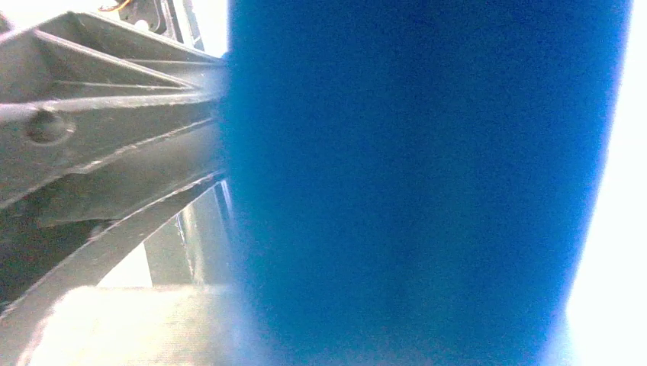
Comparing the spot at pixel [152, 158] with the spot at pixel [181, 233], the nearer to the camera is the spot at pixel [152, 158].
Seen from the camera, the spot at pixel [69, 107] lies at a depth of 7.5 cm.
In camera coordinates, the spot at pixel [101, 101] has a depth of 8.2 cm.
